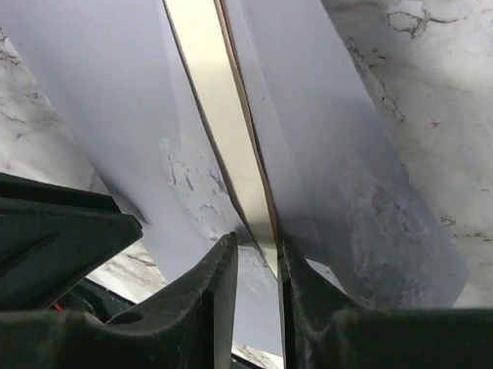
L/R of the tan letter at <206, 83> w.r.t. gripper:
Left.
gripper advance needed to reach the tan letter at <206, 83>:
2 cm.
